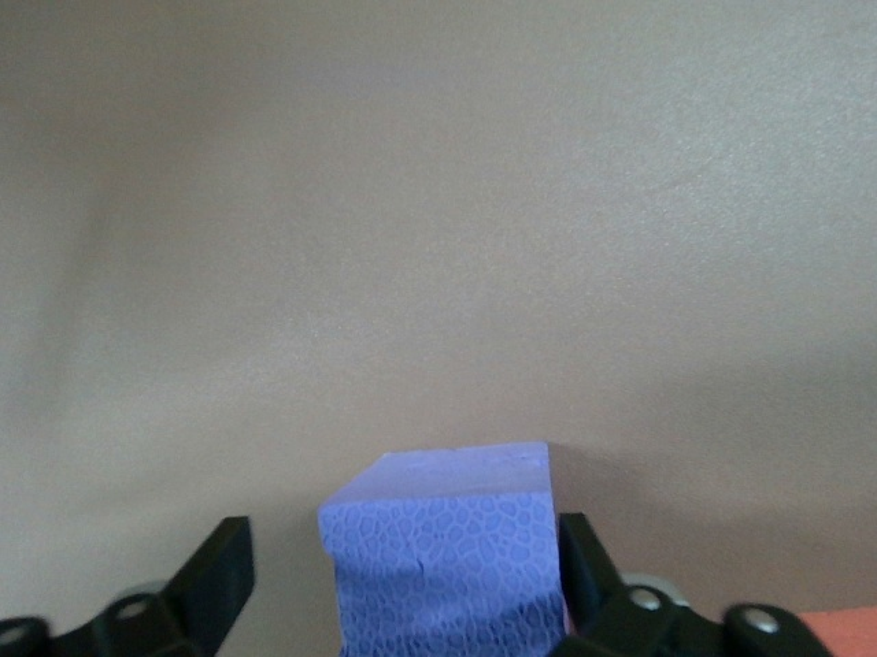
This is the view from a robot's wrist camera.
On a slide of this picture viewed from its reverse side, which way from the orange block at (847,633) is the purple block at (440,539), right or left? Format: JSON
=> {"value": "right"}
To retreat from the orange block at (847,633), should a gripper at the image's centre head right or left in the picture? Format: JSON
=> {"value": "left"}
